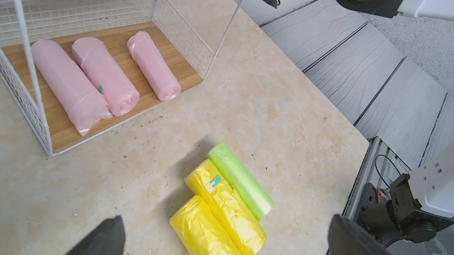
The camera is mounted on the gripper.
Prompt: To push the pale pink roll at (83, 102) toward the gripper, which side of it should your hand go on, right or left, as seen from the camera?
Response: left

Prompt: Looking through the wrist camera, on which side of the gripper would you not find the separate pink roll at (146, 55): right or left?
Response: right

Prompt: Would the NumPy slice img[:, img.shape[1] // 2:] include the separate pink roll at (146, 55)?
Response: no

Prompt: If the aim is to nudge the pale pink roll at (83, 102) so it ends up nearer the green roll at (240, 179), should the gripper contact the pale pink roll at (83, 102) on its right or left side from the camera's perspective?
Response: left

Prompt: If a gradient fades the image to black at its bottom edge, which of the pale pink roll at (83, 102) or the green roll at (240, 179) would be dimmed more?
Response: the green roll

